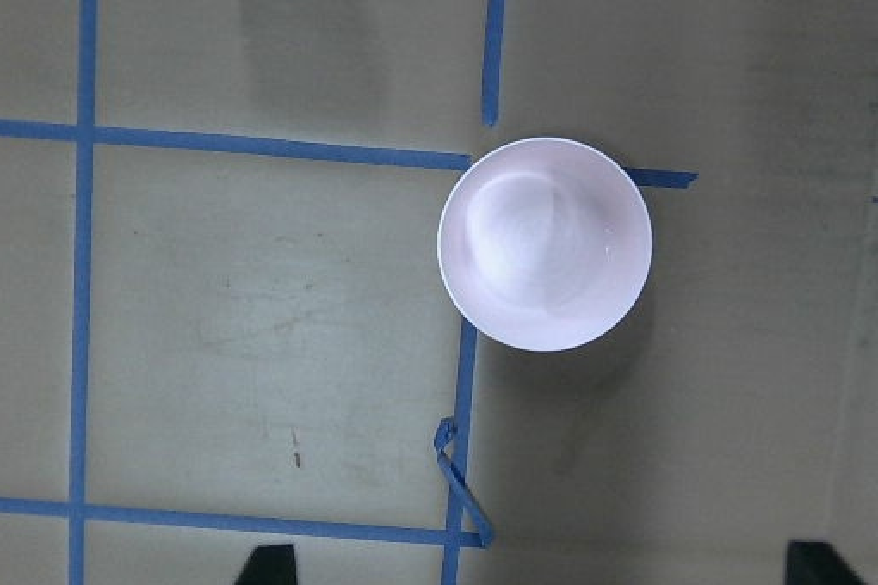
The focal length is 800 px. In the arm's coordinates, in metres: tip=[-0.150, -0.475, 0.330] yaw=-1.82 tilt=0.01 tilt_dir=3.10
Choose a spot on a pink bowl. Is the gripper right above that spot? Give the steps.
Pink bowl: at (543, 245)
Where the gripper would land: (502, 295)
Error right in the image ≈ 0.024 m
Error up in the image ≈ 0.030 m
Image right, in the arm's axes = (cos(yaw), sin(yaw)) = (cos(-1.82), sin(-1.82)) = (-0.247, -0.969)
Image up, in the arm's axes = (-sin(yaw), cos(yaw)) = (0.969, -0.247)
Move = error right × image right + error up × image up = 0.024 × (-0.247, -0.969) + 0.030 × (0.969, -0.247) = (0.023, -0.031) m
New position = tip + move = (-0.150, -0.475) + (0.023, -0.031) = (-0.127, -0.506) m
Distance to move = √(0.023² + (-0.031)²) = 0.039 m
Lined up (within 0.02 m)? 0.039 ≥ 0.02, so no
